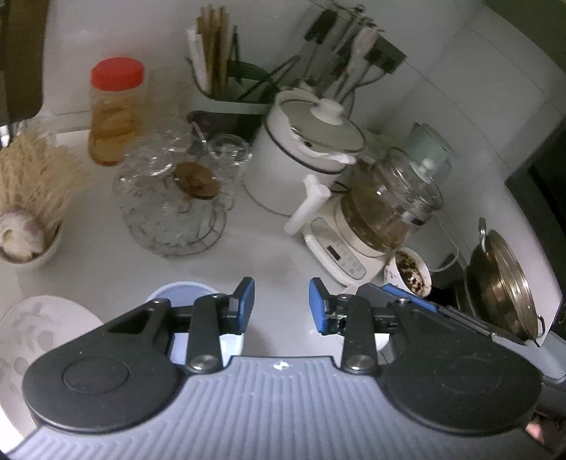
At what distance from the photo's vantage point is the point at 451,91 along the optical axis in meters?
0.750

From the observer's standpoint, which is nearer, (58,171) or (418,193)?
(58,171)

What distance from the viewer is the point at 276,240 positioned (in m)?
0.474

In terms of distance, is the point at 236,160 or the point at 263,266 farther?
the point at 263,266

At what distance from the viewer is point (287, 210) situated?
49.8cm

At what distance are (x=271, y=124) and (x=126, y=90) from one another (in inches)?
9.58

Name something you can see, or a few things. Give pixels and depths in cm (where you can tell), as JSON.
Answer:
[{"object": "white pot", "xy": [304, 151], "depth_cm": 39.6}, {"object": "red-lidded jar", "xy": [115, 109], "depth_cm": 33.0}, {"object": "metal pot", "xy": [502, 287], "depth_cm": 43.7}, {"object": "pale blue bowl", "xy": [179, 292]}]

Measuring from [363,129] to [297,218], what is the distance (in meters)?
0.646

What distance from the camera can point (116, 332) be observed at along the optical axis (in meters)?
0.069

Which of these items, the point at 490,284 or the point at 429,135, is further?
the point at 429,135

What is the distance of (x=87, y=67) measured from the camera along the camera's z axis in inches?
11.61

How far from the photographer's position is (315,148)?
15.49 inches

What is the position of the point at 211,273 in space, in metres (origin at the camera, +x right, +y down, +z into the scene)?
(-0.105, 0.075, 0.377)

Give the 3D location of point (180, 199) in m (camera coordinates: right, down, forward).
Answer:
(-0.120, -0.027, 0.297)

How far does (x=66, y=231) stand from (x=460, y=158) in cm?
110.3

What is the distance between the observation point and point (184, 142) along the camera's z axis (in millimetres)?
328

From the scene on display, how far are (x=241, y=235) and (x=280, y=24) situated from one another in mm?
418

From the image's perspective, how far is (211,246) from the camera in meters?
0.403
